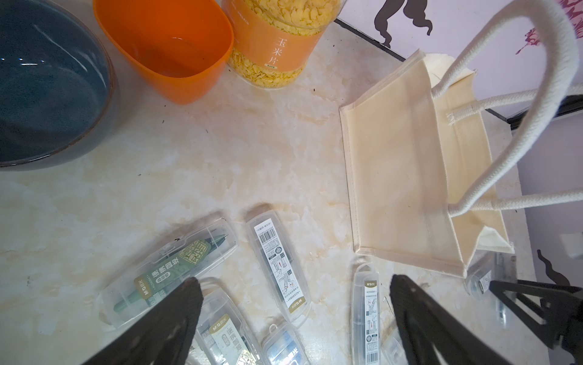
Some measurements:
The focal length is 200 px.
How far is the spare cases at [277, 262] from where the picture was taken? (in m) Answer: 0.256 m
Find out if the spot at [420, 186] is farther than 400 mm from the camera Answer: Nope
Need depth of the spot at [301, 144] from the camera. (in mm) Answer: 323 mm
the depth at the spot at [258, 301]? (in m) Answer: 0.256 m
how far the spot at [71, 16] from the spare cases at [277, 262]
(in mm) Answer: 304 mm
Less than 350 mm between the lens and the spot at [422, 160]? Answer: Yep
